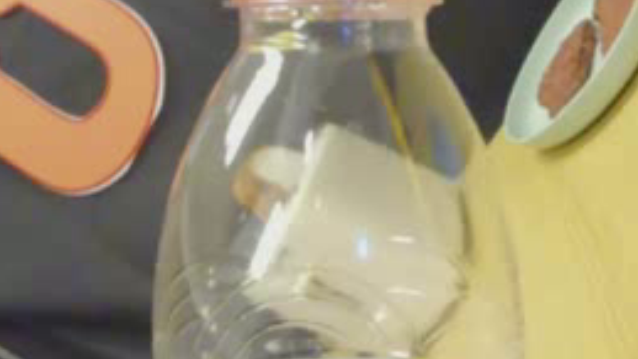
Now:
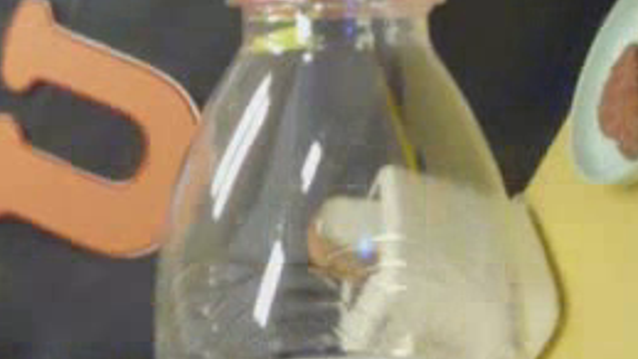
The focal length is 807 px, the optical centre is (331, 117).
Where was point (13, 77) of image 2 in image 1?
out of view
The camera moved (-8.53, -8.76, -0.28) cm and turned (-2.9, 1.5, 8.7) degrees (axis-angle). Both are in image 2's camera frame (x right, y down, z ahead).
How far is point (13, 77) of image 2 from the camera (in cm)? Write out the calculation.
Match in image 1: out of view, so can't triangulate
Depth by eye ≈ 92.4 cm
